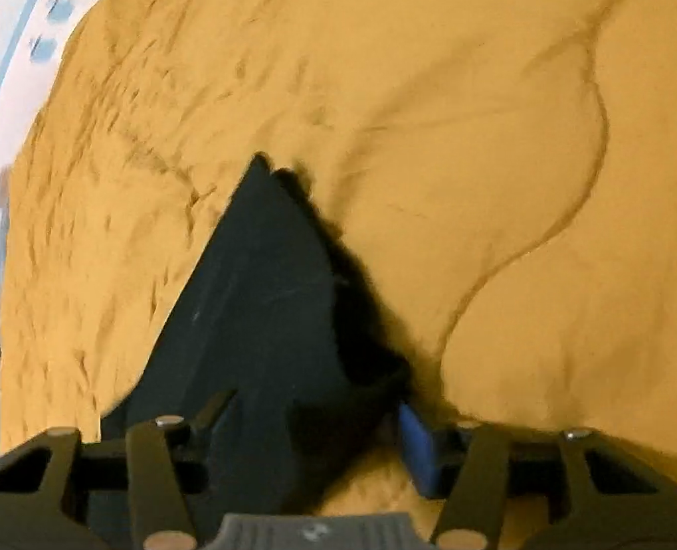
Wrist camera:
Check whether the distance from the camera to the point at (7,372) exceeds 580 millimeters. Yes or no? Yes.
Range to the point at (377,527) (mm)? 62 millimeters.
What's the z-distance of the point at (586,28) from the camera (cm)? 14.2 centimeters.
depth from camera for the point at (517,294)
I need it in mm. 144 millimeters.
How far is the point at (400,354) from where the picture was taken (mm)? 158 millimeters.
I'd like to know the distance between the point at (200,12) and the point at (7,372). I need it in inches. 45.7 inches.
